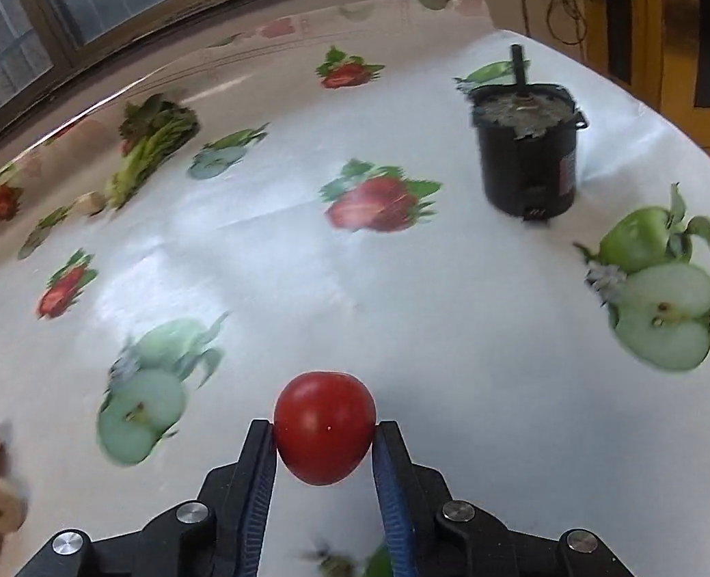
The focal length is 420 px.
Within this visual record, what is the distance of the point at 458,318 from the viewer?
189 millimetres

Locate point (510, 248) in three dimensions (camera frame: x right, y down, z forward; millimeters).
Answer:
(82, -22, 211)

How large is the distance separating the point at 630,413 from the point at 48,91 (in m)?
1.553

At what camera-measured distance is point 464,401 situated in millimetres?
160

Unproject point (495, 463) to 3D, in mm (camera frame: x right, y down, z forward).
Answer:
(53, 63, 139)

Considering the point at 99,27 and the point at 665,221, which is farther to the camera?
the point at 99,27

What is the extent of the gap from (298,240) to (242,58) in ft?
1.056

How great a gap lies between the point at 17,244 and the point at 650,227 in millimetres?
648

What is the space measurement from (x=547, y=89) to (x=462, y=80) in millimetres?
190

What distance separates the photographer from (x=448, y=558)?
0.066 metres

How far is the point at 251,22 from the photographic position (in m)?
0.981

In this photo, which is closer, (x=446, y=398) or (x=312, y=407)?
(x=312, y=407)

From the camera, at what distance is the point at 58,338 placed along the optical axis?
255mm

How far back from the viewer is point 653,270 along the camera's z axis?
0.559 feet

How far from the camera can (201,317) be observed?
0.229 m

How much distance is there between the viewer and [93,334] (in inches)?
9.64

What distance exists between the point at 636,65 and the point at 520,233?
1128 millimetres

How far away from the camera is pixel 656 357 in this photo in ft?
0.481

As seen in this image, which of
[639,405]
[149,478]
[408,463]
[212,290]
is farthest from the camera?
[212,290]

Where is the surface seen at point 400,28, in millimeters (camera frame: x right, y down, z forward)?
(61, -321, 446)

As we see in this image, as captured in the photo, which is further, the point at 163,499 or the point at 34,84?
the point at 34,84

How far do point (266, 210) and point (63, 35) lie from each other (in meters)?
1.360

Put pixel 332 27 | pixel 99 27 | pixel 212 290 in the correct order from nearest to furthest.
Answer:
pixel 212 290 → pixel 332 27 → pixel 99 27
